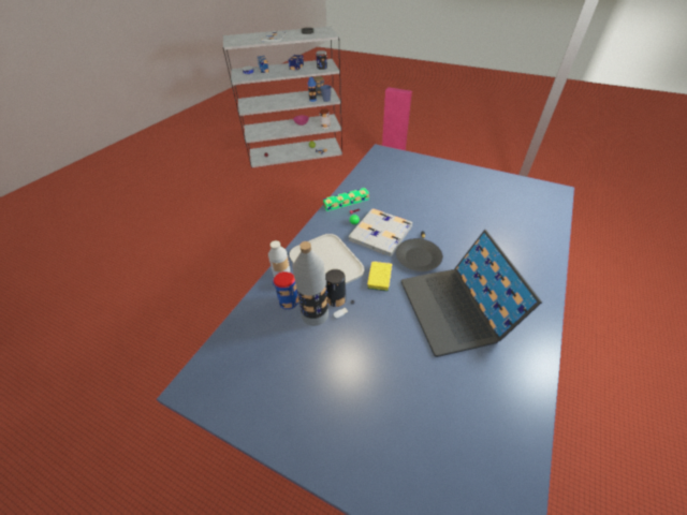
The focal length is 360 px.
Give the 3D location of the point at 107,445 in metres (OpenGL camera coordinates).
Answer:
(-1.034, -0.827, -1.563)

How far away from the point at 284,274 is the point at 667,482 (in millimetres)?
1726

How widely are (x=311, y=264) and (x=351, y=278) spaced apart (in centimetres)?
33.0

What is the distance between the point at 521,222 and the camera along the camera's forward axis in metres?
1.444

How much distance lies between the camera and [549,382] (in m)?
0.978

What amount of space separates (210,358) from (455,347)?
72.2 cm

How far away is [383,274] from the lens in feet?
4.047

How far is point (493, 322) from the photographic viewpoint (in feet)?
3.544

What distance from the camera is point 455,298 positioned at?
1.168m

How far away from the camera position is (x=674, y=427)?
1561mm

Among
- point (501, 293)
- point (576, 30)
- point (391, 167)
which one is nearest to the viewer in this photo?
point (501, 293)

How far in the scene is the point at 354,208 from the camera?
153.2 cm

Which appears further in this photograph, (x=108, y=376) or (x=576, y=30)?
(x=576, y=30)

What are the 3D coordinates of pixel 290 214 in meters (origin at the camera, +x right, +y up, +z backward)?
(-0.397, 0.325, -2.659)

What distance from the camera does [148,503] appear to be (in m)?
1.410

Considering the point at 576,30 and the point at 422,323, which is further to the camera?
the point at 576,30

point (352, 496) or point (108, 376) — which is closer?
point (352, 496)

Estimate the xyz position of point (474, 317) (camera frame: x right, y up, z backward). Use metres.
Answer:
(0.412, -0.187, -1.117)

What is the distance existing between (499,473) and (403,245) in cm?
76.8

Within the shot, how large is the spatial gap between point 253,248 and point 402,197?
121.9 cm

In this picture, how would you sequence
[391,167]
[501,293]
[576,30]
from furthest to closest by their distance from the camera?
[576,30]
[391,167]
[501,293]

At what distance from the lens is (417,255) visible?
132.1 centimetres

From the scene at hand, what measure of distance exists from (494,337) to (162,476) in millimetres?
1433
